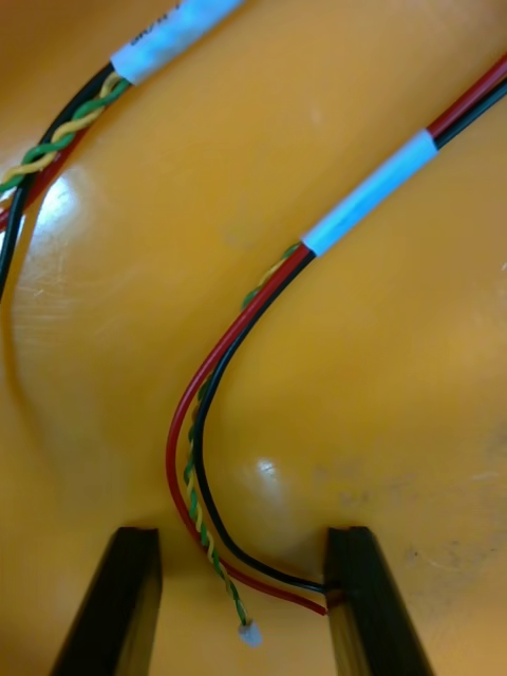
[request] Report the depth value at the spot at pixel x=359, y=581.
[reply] It's about 3.3 inches away.
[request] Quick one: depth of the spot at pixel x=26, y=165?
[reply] 2.5 inches or so.
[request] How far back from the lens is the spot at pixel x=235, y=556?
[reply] Estimated at 4.0 inches.
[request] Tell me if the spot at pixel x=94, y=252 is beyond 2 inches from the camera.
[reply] yes
